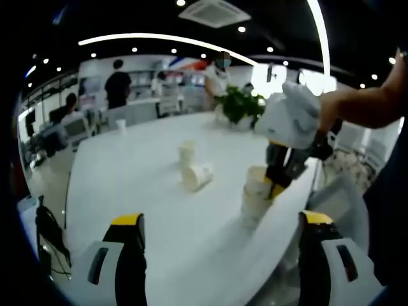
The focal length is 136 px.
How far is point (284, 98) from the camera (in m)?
0.145
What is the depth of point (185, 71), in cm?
558.7
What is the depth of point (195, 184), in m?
0.481
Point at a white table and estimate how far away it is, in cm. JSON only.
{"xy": [127, 185], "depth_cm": 47.5}
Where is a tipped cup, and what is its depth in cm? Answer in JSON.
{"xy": [198, 176], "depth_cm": 46.2}
